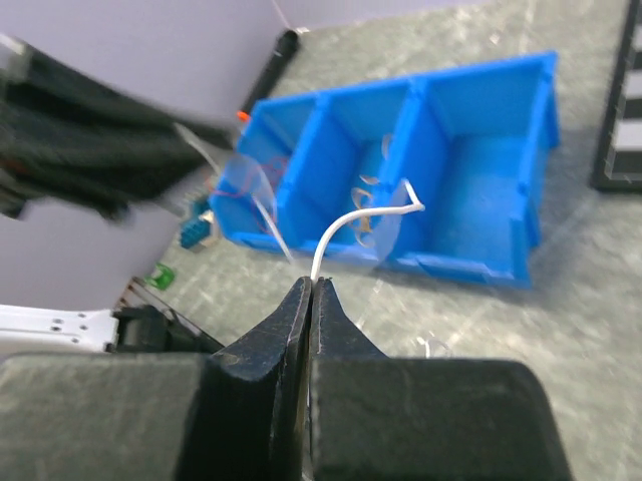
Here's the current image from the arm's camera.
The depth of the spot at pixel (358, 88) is 55.4 cm.
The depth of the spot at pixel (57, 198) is 23.6 cm.
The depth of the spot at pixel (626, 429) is 33.6 cm.
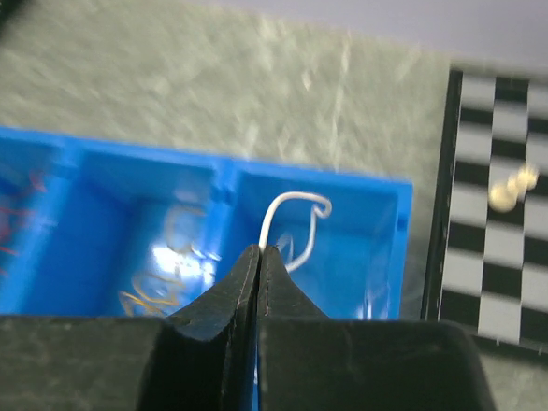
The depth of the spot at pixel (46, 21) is 56.0 cm.
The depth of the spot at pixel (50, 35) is 54.9 cm.
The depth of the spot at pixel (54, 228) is 31.8 cm.
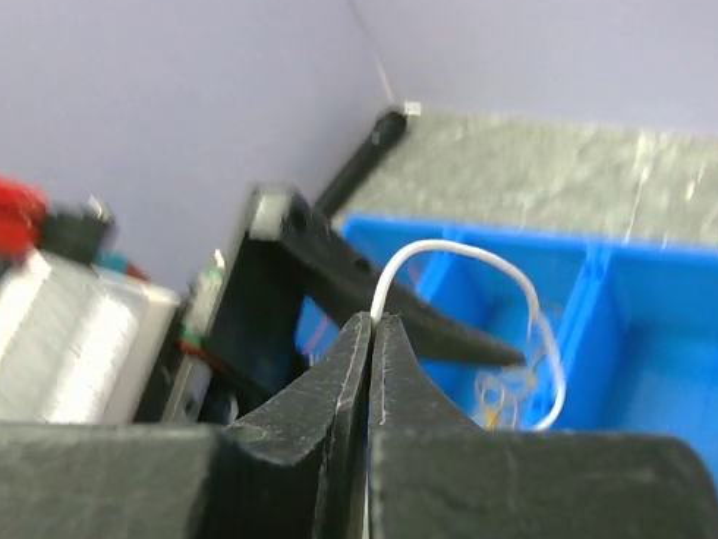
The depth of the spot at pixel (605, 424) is 51.5 cm.
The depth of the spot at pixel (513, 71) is 80.5 cm.
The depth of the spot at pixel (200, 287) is 18.8 cm.
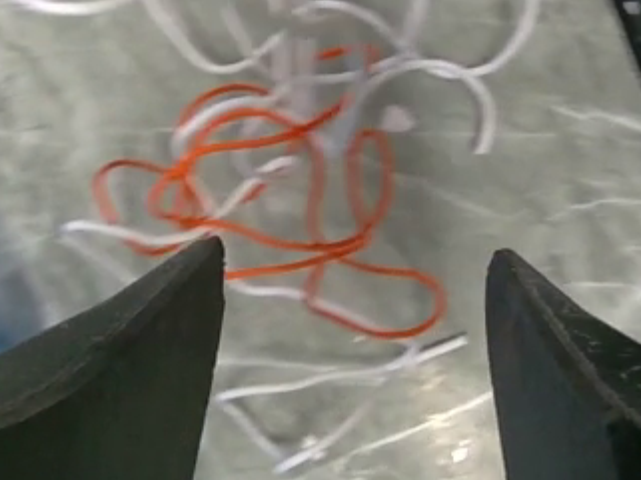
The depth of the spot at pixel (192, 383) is 13.3 cm.
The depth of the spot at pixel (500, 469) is 24.0 cm.
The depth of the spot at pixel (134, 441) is 10.4 cm.
